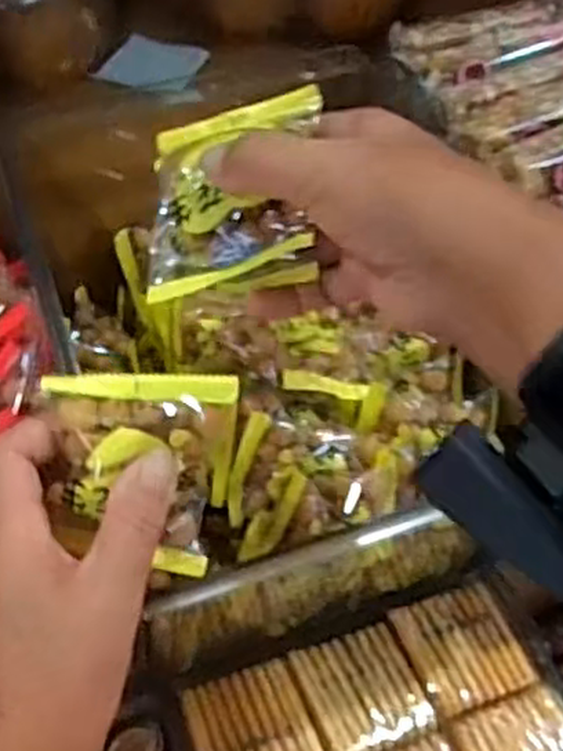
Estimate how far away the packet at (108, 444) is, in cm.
36.5
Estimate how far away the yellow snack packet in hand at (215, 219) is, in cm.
37.7
